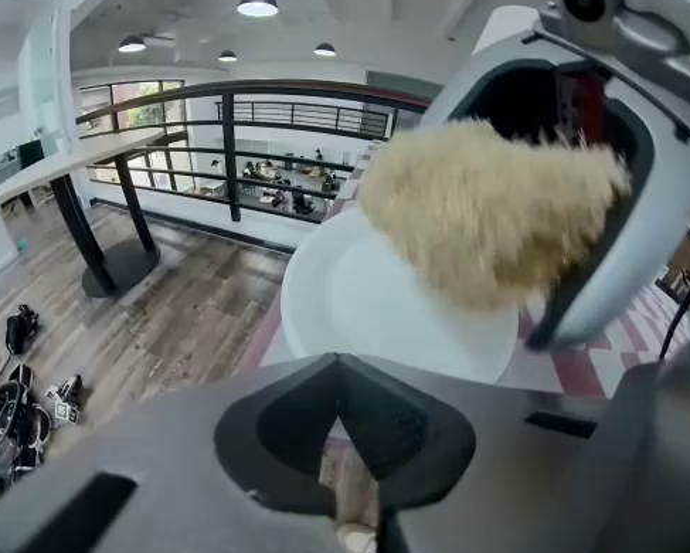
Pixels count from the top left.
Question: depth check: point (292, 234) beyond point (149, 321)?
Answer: yes

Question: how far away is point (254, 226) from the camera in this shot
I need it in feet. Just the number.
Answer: 4.6

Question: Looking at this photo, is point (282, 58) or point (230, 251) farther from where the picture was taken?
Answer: point (282, 58)

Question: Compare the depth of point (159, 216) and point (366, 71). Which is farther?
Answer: point (366, 71)

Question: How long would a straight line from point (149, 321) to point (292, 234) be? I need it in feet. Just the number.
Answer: 3.2

